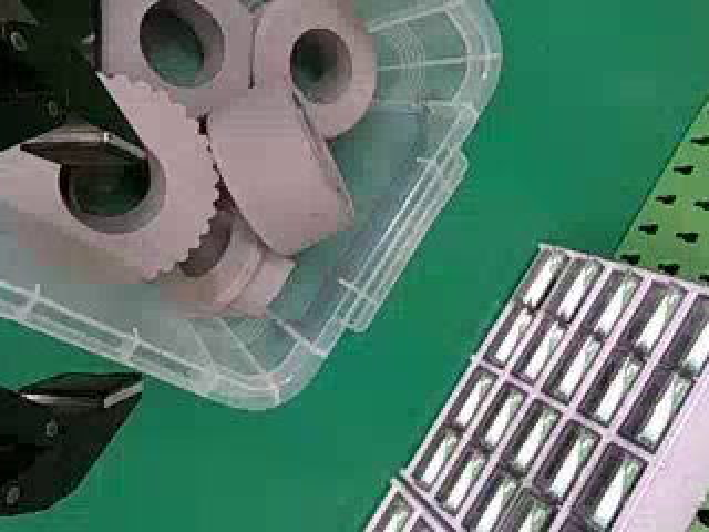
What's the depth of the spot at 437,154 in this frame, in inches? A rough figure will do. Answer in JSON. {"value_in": 12}
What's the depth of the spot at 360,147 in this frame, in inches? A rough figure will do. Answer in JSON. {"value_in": 14}
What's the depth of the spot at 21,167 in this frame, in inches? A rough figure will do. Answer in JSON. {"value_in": 9}
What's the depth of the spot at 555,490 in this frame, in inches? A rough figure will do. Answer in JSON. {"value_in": 17}
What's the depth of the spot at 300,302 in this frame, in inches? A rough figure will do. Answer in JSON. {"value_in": 13}
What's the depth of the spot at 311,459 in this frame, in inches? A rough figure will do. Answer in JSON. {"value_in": 19}
